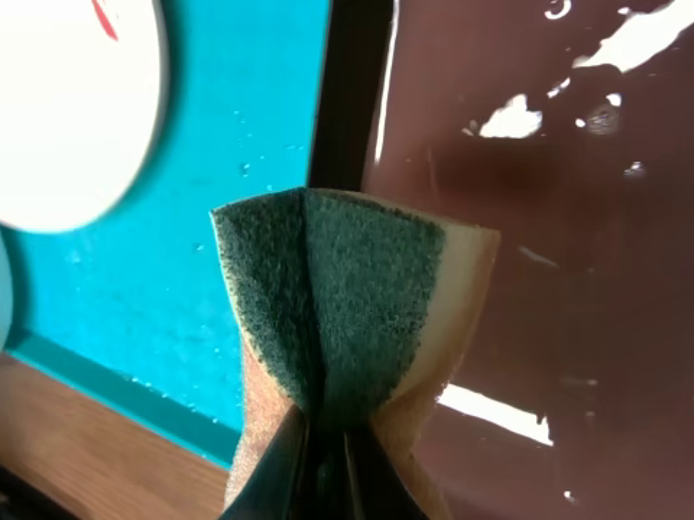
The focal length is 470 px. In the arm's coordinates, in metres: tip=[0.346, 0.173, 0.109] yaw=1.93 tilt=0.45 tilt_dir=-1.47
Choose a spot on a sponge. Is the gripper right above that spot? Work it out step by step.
Sponge: at (354, 273)
Going straight down, the gripper lands at: (441, 265)
Offset right in the image: about 0.005 m (measured in the arm's xy plane; from this camera angle, the point appears left of the landing spot)
Offset up in the image: about 0.032 m
Image right, in the arm's axes = (cos(yaw), sin(yaw)) = (cos(1.93), sin(1.93)) = (-0.352, 0.936)
Image up, in the arm's axes = (-sin(yaw), cos(yaw)) = (-0.936, -0.352)
Move = offset right * image right + offset up * image up = 0.005 * (-0.352, 0.936) + 0.032 * (-0.936, -0.352) = (-0.032, -0.007) m
New position = tip + move = (0.346, 0.173) + (-0.032, -0.007) = (0.314, 0.166) m
Distance to move = sqrt((-0.032)^2 + (-0.007)^2) = 0.033 m
Lined up (within 0.02 m)? 0.033 >= 0.02, so no
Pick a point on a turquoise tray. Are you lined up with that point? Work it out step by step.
Turquoise tray: at (127, 331)
Going straight down, the gripper lands at: (441, 265)
Offset right in the image: about -0.190 m
Offset up in the image: about -0.073 m
Image right, in the arm's axes = (cos(yaw), sin(yaw)) = (cos(1.93), sin(1.93)) = (-0.352, 0.936)
Image up, in the arm's axes = (-sin(yaw), cos(yaw)) = (-0.936, -0.352)
Move = offset right * image right + offset up * image up = -0.190 * (-0.352, 0.936) + (-0.073) * (-0.936, -0.352) = (0.135, -0.152) m
New position = tip + move = (0.346, 0.173) + (0.135, -0.152) = (0.481, 0.021) m
Distance to move = sqrt(0.135^2 + (-0.152)^2) = 0.203 m
Lined up (within 0.02 m)? 0.203 >= 0.02, so no
